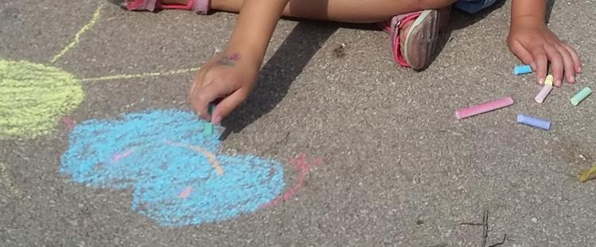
Is the pink sandal at 416,37 nearer than 4 m to the camera or not? yes
How far from the camera would you say the pink chalk stick at 484,107 is? Round it. It's about 1.9 m away.
Quick one: depth of the surface at 185,17? Round it. I'd estimate 2.1 m.
